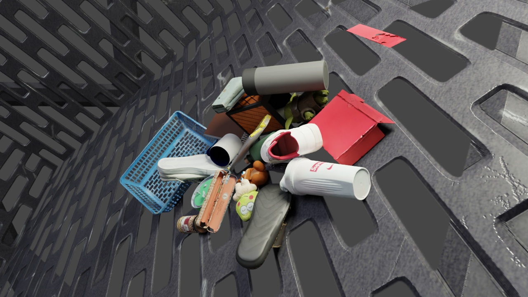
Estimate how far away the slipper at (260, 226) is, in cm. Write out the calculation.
Edges: (278, 184), (246, 268)
True size across the line of sight ≈ 22.4 cm
Size in pixels = √((278 − 246)² + (268 − 184)²) = 90 px
Focal length ≈ 380 px
Depth = focal length × true size / size in pixels = 380 × 22.4 / 90 = 94.6 cm
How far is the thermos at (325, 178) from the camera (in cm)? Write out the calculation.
Edges: (284, 174), (370, 186)
True size across the line of sight ≈ 20.9 cm
Size in pixels = √((370 − 284)² + (186 − 174)²) = 87 px
Depth = focal length × true size / size in pixels = 380 × 20.9 / 87 = 91.3 cm
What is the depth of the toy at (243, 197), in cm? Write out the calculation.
Edges: (253, 183), (242, 220)
True size across the line of sight ≈ 10.9 cm
Size in pixels = √((253 − 242)² + (220 − 183)²) = 39 px
Depth = focal length × true size / size in pixels = 380 × 10.9 / 39 = 106.2 cm
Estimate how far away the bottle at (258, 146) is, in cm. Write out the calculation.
Edges: (272, 133), (246, 163)
True size across the line of sight ≈ 12.2 cm
Size in pixels = √((272 − 246)² + (163 − 133)²) = 40 px
Depth = focal length × true size / size in pixels = 380 × 12.2 / 40 = 115.9 cm
